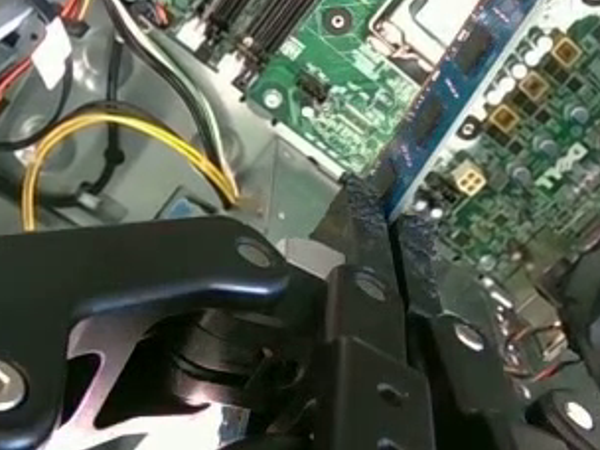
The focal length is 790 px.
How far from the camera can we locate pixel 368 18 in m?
0.331

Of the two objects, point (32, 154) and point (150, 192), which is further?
point (150, 192)

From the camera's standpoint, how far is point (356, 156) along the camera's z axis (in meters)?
0.361

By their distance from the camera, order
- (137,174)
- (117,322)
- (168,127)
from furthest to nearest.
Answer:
(137,174) > (168,127) > (117,322)

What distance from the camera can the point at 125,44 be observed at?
336 mm

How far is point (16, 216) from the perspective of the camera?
36.7cm

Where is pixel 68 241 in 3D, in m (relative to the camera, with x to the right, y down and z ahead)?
(-0.029, 0.002, 0.098)

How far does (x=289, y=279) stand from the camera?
0.116m

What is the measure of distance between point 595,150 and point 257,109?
6.03 inches

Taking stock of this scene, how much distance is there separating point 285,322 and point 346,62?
0.242 meters

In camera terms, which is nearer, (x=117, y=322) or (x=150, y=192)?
(x=117, y=322)

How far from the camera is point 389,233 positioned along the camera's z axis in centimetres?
14.7

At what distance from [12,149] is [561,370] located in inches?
9.55

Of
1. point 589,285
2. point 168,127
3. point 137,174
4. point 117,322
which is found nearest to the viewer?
point 117,322

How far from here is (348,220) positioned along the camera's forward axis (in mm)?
150

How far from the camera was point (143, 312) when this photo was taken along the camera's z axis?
9.7 cm

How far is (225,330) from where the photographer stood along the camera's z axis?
0.361ft

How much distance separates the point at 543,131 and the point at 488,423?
0.278 meters

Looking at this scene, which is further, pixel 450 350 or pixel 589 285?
pixel 589 285

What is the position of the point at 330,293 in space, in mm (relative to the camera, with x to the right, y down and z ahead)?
(5, 10, 119)

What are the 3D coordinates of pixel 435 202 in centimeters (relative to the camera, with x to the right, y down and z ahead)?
(6.3, -1.0, 36.7)

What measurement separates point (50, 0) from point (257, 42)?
0.084 metres

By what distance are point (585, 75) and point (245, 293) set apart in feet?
0.906
